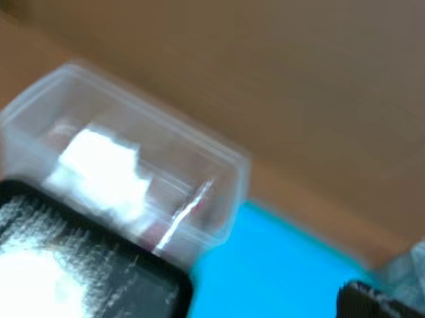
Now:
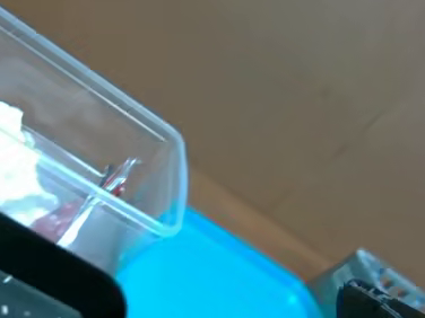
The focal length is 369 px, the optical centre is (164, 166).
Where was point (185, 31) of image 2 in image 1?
[258, 60]
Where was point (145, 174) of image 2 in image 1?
[221, 187]
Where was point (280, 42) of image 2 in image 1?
[343, 62]
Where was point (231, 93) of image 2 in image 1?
[302, 106]
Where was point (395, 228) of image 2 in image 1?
out of view
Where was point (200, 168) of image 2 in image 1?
[281, 166]
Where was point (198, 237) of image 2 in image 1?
[267, 231]
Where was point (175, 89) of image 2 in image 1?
[253, 106]
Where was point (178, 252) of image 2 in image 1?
[247, 243]
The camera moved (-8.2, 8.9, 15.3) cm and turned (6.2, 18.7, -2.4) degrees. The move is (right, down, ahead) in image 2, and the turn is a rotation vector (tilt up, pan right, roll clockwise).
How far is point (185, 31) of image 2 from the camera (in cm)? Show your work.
Match in image 1: (258, 60)
Lens distortion: small
Without the rotation = (258, 60) rotated by (-6.2, -18.7, 2.4) degrees = (138, 106)
Shift in y = 106 − 31 = 75 px
Pixels from centre = 106 − 166 = -60 px
Depth = (focal length × move down − pixels from centre × move ahead) ÷ shift = (369 × 8.9 − (-60) × 15.3) ÷ 75 = (3284.1 − (-918)) ÷ 75 = 4202.1 ÷ 75 = 56.0 cm
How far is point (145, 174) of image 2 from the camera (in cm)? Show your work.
Match in image 1: (221, 187)
Lens distortion: small
Without the rotation = (221, 187) rotated by (-6.2, -18.7, 2.4) degrees = (98, 228)
Shift in y = 228 − 174 = 54 px
Pixels from centre = 228 − 166 = 62 px
Depth = (focal length × move down − pixels from centre × move ahead) ÷ shift = (369 × 8.9 − 62 × 15.3) ÷ 54 = (3284.1 − 948.6) ÷ 54 = 2335.5 ÷ 54 = 43.2 cm
